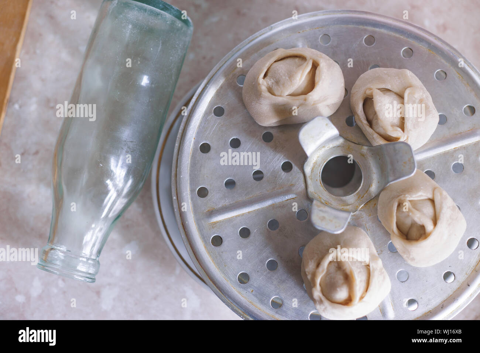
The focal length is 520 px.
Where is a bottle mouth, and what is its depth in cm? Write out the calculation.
Location: (68, 264)
Edges: (40, 257), (97, 272)
Span in pixels = √((97 − 40)² + (272 − 257)²) = 59 px
Physical span ≈ 4.5 cm
Distance = focal length × physical span ÷ span in pixels = 520 × 4.5 ÷ 59 = 39.7 cm
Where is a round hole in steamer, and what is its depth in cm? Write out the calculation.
Location: (341, 175)
Edges: (322, 167), (361, 185)
Span in pixels = √((361 − 322)² + (185 − 167)²) = 43 px
Physical span ≈ 3.6 cm
Distance = focal length × physical span ÷ span in pixels = 520 × 3.6 ÷ 43 = 43.5 cm
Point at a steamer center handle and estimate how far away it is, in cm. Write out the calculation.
Location: (363, 177)
Edges: (306, 182), (414, 157)
Span in pixels = √((414 − 306)² + (182 − 157)²) = 111 px
Physical span ≈ 7.6 cm
Distance = focal length × physical span ÷ span in pixels = 520 × 7.6 ÷ 111 = 35.6 cm
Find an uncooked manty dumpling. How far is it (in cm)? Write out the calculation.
Location: (292, 87)
Edges: (243, 96), (342, 78)
Span in pixels = √((342 − 243)² + (96 − 78)²) = 101 px
Physical span ≈ 6.9 cm
Distance = focal length × physical span ÷ span in pixels = 520 × 6.9 ÷ 101 = 35.5 cm
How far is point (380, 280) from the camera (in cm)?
35.0
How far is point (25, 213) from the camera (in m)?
0.47
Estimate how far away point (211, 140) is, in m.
0.37
